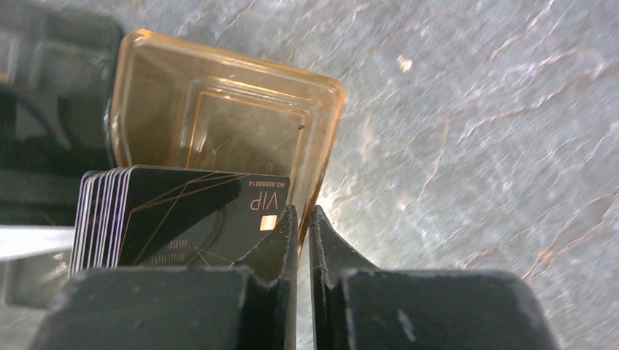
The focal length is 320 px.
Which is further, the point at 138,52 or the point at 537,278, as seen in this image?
the point at 537,278

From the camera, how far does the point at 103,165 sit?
0.167 m

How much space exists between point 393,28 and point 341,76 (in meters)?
0.041

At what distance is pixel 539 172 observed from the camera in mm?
201

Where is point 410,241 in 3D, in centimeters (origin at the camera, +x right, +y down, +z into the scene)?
(6.5, 4.1, 19.8)

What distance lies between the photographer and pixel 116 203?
0.112 meters

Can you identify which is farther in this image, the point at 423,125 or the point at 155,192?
the point at 423,125

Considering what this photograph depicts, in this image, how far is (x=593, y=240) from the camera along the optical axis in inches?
8.27

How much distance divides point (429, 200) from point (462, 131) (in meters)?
0.047

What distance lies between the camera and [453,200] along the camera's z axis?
0.198 m

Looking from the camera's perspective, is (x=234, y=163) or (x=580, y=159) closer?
(x=234, y=163)

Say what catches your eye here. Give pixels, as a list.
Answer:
- clear amber stand (218, 124)

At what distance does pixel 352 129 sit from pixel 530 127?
114 mm

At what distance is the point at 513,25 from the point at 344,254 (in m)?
0.191

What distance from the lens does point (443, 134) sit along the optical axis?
0.633 feet

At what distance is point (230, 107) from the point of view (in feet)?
0.570

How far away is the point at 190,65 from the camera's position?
16.5 centimetres

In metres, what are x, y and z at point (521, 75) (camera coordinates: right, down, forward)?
(0.132, -0.063, 0.194)
